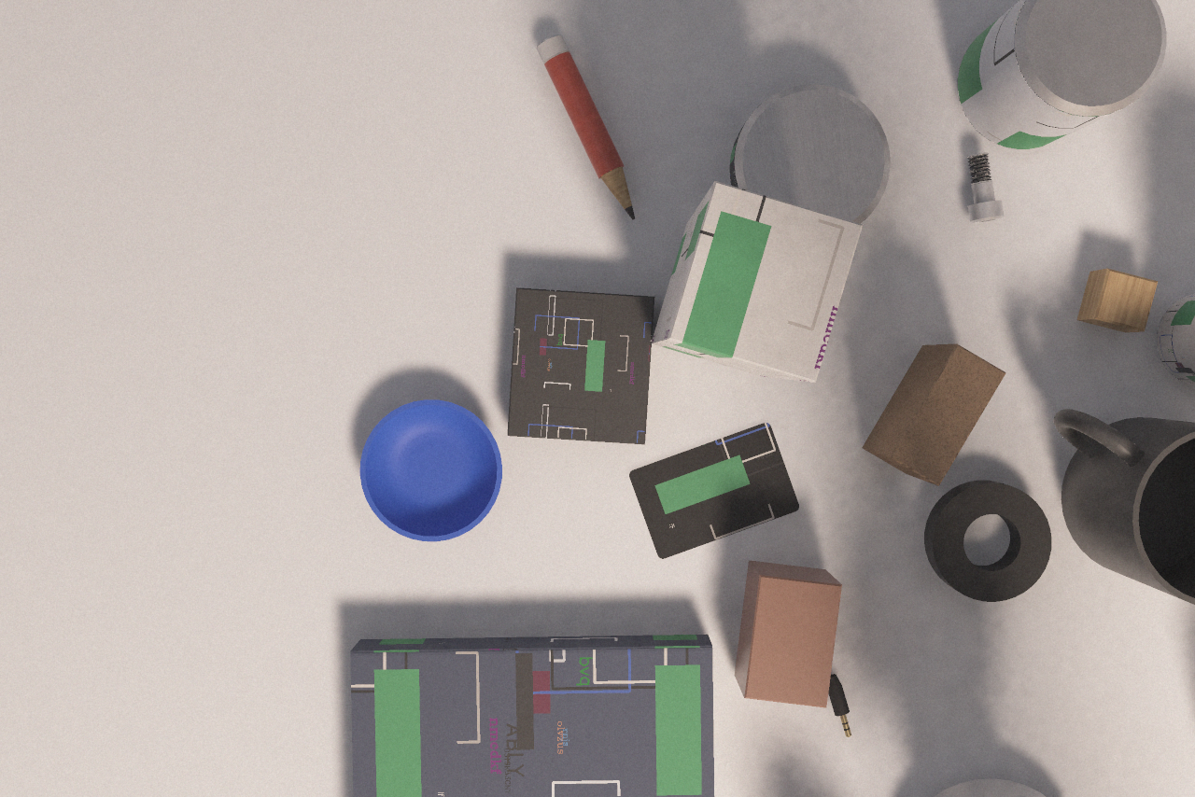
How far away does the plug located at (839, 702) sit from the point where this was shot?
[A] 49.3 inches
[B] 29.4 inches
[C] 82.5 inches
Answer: [B]
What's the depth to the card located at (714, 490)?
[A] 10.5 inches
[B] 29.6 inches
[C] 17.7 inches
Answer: [B]
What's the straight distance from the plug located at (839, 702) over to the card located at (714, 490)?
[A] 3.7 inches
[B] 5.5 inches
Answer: [B]
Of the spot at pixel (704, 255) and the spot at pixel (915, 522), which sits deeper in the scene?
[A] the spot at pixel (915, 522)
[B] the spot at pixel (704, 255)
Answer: [A]
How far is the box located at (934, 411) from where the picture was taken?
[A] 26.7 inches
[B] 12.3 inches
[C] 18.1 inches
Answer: [A]
